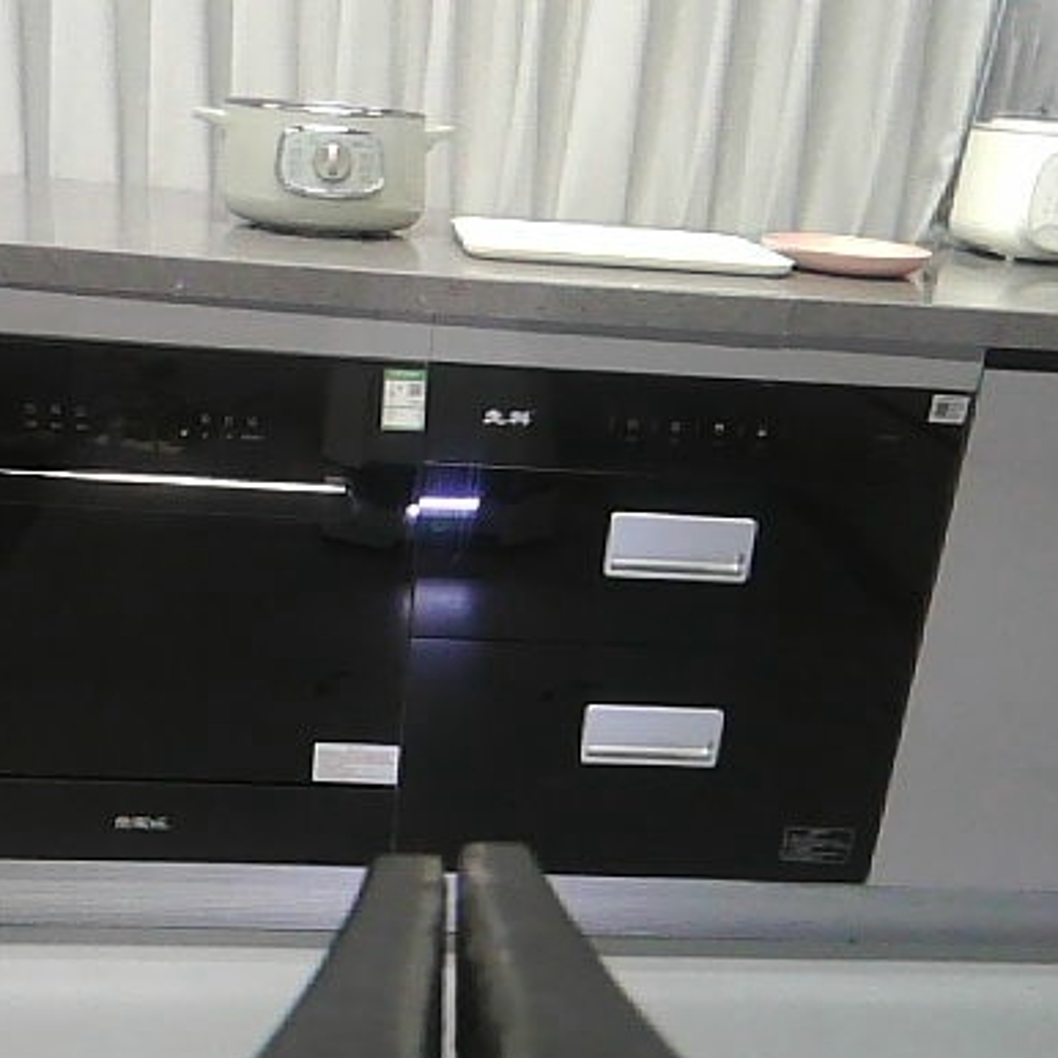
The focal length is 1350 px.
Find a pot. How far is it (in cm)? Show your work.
Pixel: (311, 165)
Edges: (319, 232), (325, 103)
Apparent span = sqrt((325 - 319)^2 + (232 - 103)^2) = 129 px
True span: about 13.5 cm
Depth = focal length * true span / apparent span = 1350 * 13.5 / 129 = 141.3 cm
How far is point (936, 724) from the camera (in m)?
1.598
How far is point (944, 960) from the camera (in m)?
1.728
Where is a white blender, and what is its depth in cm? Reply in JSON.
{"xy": [1053, 149], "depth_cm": 175.4}
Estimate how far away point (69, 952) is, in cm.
161.4
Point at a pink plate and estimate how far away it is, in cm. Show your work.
Pixel: (809, 248)
Edges: (762, 246), (923, 263)
Apparent span = sqrt((923 - 762)^2 + (263 - 246)^2) = 162 px
True span: about 18.7 cm
Depth = focal length * true span / apparent span = 1350 * 18.7 / 162 = 155.8 cm
